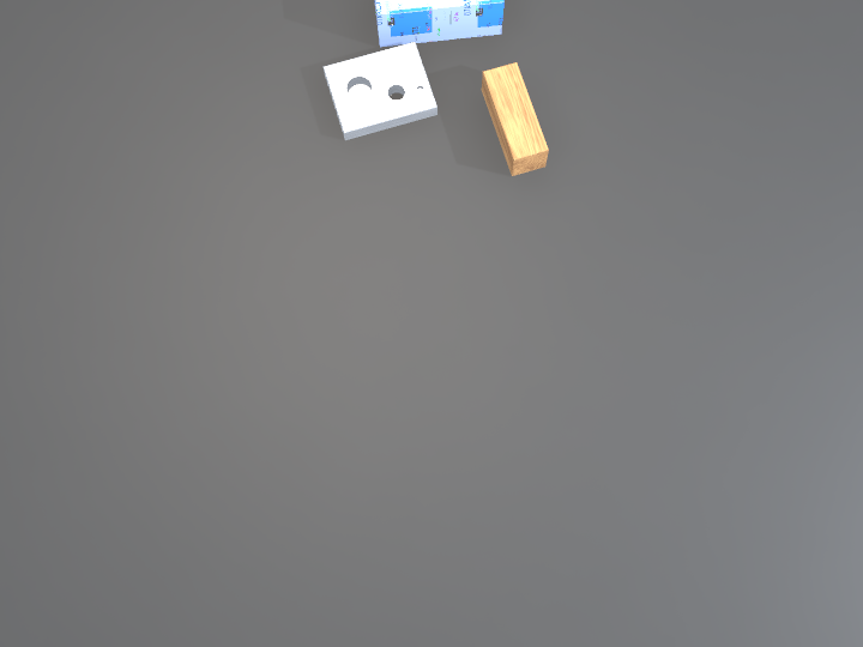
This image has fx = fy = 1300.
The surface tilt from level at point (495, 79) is 0°.
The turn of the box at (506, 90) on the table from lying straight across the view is 73°.
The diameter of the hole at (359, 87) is 2 centimeters.
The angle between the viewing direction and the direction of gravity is 17°.
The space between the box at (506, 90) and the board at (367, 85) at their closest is 4 centimeters.
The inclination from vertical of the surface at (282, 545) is 90°.
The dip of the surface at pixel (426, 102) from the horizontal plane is 1°.
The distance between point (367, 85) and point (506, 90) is 11 centimeters.
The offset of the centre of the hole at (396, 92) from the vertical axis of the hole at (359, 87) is 3 centimeters.
